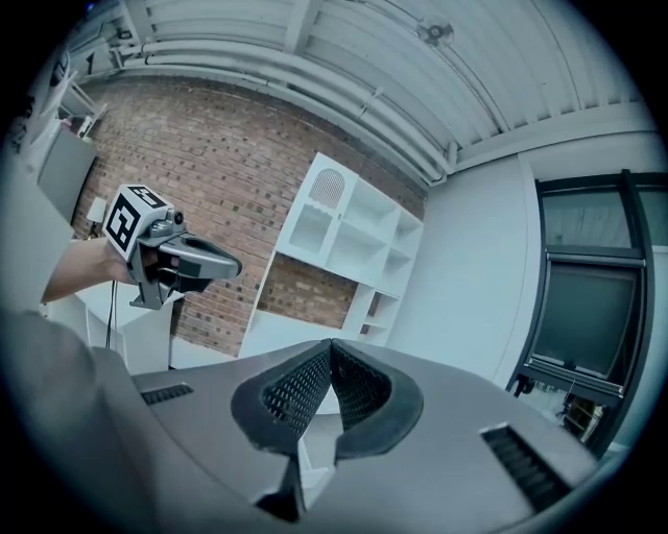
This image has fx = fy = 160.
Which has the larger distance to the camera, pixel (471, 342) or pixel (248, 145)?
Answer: Pixel (248, 145)
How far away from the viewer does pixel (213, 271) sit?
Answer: About 17.1 centimetres
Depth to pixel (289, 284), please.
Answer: About 115.2 centimetres
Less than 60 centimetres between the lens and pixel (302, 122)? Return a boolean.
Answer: False
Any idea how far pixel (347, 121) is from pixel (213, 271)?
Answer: About 154.3 centimetres
